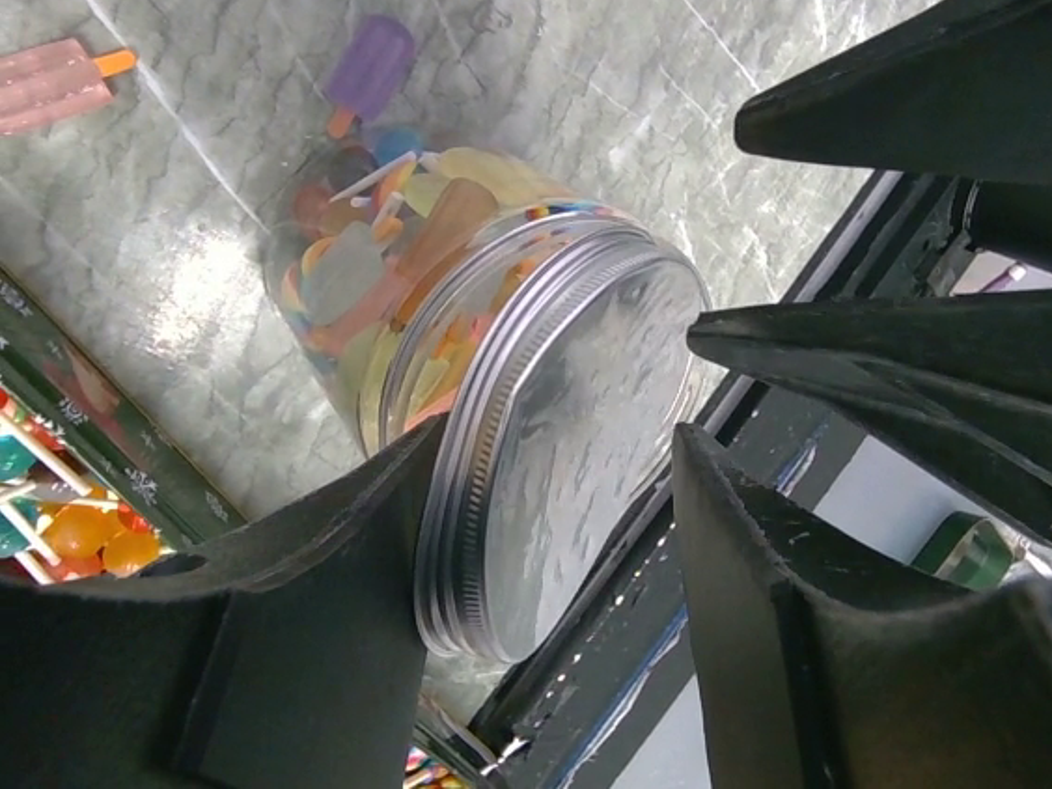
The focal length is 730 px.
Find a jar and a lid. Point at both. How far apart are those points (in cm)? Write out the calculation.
Jar: at (448, 280), depth ≈ 14.2 cm
Lid: at (577, 387), depth ≈ 12.7 cm
Gap in the image plane ≈ 3.2 cm
Depth gap = 14.2 − 12.7 = 1.5 cm
Distance = √(gap in the image plane² + depth gap²) = √(3.2² + 1.5²) = 3.5 cm
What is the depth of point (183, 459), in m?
0.22
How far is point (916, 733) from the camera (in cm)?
4.7
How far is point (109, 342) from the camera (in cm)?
19.4
